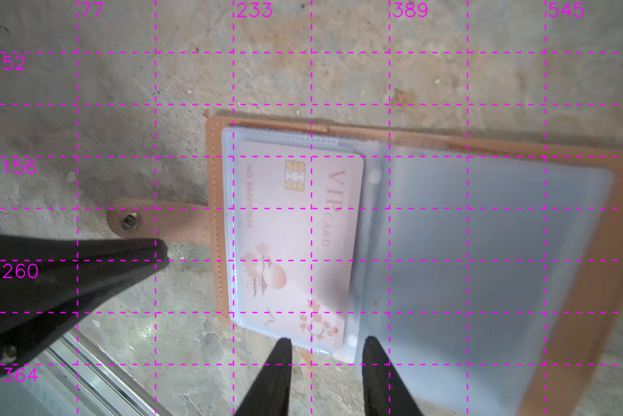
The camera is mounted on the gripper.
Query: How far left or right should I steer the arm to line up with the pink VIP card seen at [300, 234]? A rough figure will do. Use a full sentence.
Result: Compared with the fingertips, the pink VIP card seen at [300, 234] sits off to the side by 13 millimetres left.
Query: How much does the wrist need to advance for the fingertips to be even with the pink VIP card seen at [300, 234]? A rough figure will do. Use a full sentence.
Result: The forward offset of the pink VIP card seen at [300, 234] from the gripper's fingertips along the gripper's axis is 36 millimetres.
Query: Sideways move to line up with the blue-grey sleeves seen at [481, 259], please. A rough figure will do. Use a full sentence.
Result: The arm's lateral step to align the jaws with the blue-grey sleeves seen at [481, 259] is 59 millimetres right.
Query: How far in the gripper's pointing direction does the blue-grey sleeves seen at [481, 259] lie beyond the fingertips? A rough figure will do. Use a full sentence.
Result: For the fingertips to be even with the blue-grey sleeves seen at [481, 259], the arm must advance 15 millimetres.
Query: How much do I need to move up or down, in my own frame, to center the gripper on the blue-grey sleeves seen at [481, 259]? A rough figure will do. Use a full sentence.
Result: The up/down move of the end effector in its own frame that lines it up with the blue-grey sleeves seen at [481, 259] is 28 millimetres up.
